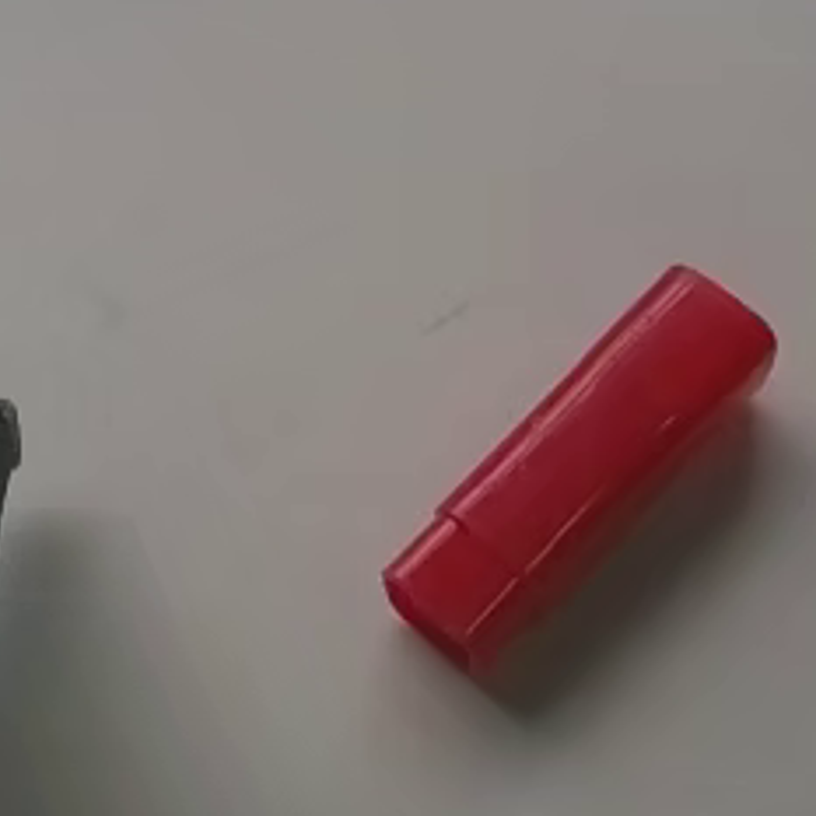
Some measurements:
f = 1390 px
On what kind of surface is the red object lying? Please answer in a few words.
A plain, pale grey surface
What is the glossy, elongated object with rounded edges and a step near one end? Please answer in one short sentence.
It is a red piece that looks like a plastic cap or case.
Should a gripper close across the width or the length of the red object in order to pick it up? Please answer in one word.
Width
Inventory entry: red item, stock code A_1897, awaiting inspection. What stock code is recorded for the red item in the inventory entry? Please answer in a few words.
Stock code A_1897
